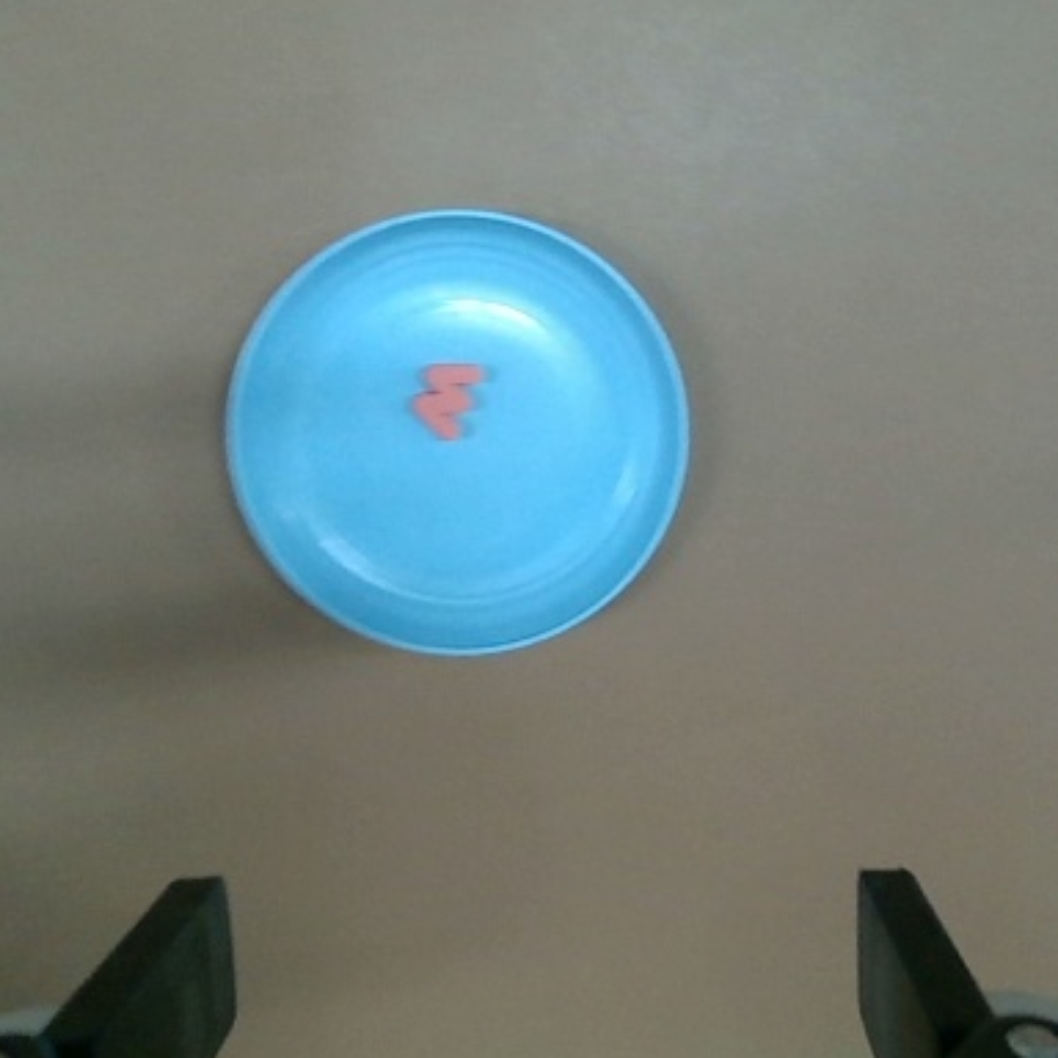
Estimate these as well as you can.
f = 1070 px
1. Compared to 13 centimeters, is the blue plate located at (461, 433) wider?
yes
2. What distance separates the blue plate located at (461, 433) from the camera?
48.2 centimeters
